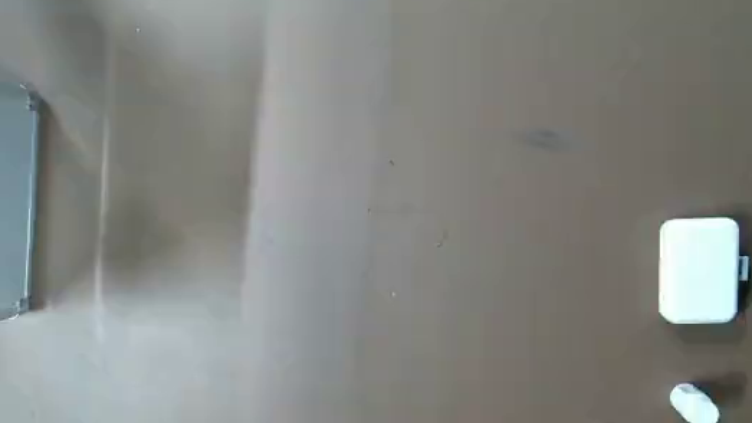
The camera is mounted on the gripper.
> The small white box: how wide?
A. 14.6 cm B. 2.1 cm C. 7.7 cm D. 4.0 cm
C
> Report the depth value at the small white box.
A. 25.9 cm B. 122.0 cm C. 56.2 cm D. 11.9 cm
C
